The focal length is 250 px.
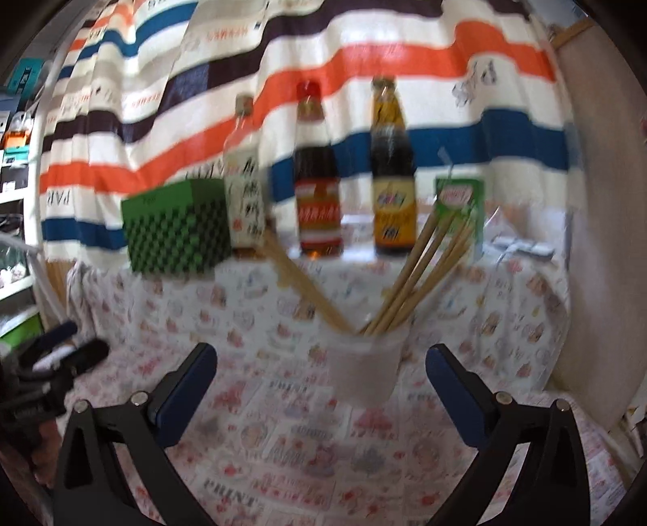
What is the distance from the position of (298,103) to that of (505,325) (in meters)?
0.427

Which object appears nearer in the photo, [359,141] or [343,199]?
[359,141]

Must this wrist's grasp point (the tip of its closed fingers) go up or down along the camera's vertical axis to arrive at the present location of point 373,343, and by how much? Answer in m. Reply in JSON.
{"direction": "down", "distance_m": 0.027}

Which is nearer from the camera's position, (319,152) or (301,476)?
(301,476)

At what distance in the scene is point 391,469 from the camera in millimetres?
163

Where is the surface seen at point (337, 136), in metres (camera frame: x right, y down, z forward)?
(0.023, -0.193, 0.314)

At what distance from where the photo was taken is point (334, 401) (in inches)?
10.35

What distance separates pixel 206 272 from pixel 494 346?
43.8 centimetres

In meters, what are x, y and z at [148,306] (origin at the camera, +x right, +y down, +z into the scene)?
(-0.323, 0.061, 0.377)

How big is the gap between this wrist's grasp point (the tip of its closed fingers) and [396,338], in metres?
0.116

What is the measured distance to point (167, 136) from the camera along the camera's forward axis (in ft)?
1.066

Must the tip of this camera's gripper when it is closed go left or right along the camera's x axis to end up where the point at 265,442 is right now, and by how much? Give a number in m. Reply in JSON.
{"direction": "left", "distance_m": 0.058}

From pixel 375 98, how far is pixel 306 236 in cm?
21.0

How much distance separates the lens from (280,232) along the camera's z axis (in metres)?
0.382

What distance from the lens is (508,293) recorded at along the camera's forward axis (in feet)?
0.862

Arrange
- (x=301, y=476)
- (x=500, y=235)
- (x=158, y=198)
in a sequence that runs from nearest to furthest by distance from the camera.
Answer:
(x=301, y=476), (x=158, y=198), (x=500, y=235)

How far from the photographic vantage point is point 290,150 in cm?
32.1

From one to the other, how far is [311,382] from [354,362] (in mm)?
104

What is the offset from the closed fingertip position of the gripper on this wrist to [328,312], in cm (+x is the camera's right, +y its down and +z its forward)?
(0.6, 0.5, 12.8)

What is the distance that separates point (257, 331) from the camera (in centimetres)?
34.9

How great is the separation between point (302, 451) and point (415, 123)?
41.9cm

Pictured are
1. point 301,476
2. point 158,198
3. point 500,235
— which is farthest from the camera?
point 500,235

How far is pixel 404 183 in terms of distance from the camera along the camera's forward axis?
27.0 centimetres

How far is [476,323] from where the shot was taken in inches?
11.25

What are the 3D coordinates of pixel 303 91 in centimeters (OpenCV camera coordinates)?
(-2.5, -25.1, 27.5)

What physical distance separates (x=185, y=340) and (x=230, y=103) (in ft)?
1.416
